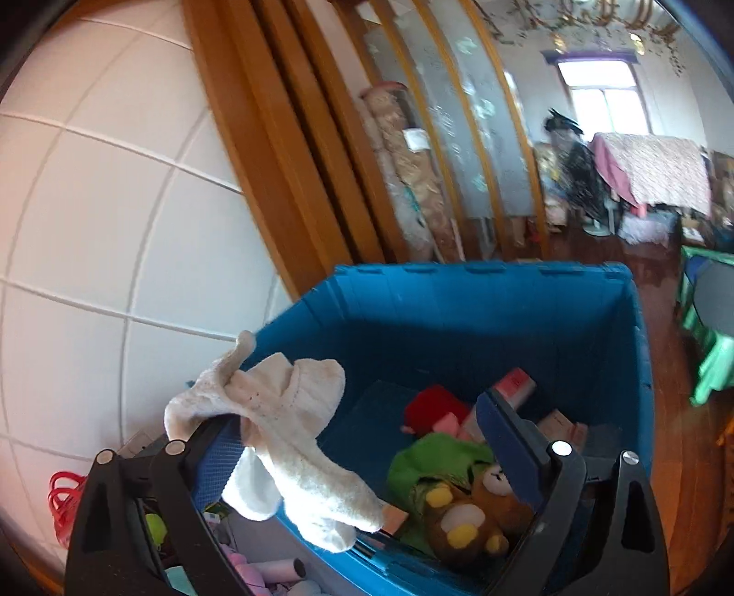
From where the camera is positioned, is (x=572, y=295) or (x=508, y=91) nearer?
(x=572, y=295)

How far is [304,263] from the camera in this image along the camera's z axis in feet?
2.609

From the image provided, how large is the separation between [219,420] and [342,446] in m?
0.533

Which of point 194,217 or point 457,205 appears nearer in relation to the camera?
point 194,217

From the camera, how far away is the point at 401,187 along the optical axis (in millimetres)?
1049

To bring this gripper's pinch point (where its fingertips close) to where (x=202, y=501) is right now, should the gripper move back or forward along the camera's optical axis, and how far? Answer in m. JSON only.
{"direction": "back", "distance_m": 0.073}

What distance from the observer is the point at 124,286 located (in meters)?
0.512

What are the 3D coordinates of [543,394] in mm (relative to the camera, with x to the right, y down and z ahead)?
(315, 148, 411)

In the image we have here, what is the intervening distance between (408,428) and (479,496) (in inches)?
9.18

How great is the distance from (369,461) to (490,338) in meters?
0.328

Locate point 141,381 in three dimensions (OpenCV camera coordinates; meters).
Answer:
(-0.589, 0.187, 0.550)

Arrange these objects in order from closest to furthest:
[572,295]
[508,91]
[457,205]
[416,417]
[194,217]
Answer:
1. [572,295]
2. [416,417]
3. [194,217]
4. [508,91]
5. [457,205]

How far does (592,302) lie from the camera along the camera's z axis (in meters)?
0.294

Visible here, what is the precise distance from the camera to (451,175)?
1.248m

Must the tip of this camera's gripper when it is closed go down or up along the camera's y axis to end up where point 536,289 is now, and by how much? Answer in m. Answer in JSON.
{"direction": "up", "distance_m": 0.065}

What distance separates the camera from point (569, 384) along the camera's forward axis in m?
0.369

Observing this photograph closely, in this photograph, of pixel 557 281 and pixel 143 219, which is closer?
pixel 557 281

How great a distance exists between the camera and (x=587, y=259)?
7.096 feet

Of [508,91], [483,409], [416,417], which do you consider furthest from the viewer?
[508,91]

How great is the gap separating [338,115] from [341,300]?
2.175 ft

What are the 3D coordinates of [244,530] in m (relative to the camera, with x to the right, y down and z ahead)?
(-0.250, 0.455, 0.409)

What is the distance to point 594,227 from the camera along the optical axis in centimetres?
253.4

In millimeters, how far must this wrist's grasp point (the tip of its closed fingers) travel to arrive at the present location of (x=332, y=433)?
531

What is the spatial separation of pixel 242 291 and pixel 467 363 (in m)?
0.634

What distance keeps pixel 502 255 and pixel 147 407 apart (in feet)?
5.090

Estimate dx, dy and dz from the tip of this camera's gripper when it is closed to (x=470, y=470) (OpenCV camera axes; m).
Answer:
(0.157, 0.203, 0.219)

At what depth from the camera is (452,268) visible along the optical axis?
1.406ft
